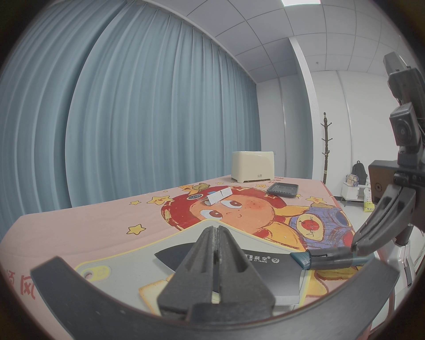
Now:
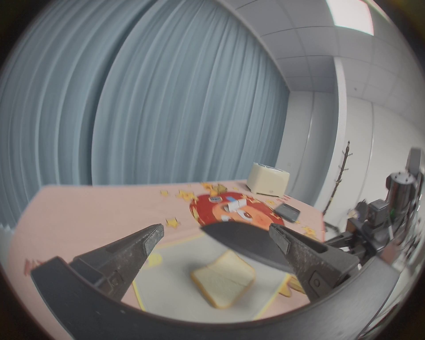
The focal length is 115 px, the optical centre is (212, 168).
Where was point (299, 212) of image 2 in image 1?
[297, 186]
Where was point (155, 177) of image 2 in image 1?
hidden
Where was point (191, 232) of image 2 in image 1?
[155, 237]
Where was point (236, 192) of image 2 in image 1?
[220, 186]
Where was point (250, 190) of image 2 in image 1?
[236, 181]
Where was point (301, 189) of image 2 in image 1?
[293, 171]
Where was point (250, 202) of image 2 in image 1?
[237, 191]
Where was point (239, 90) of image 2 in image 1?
[205, 92]
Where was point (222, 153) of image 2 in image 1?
[203, 156]
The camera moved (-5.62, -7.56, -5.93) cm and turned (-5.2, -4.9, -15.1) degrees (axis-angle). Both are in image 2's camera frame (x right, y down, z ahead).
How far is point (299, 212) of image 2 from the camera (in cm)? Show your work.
Same point in image 1: (297, 186)
Lens distortion: too large to triangulate
Estimated depth ≈ 44.5 cm
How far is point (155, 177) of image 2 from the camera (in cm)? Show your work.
Same point in image 1: hidden, so can't triangulate
Estimated depth ≈ 90.1 cm
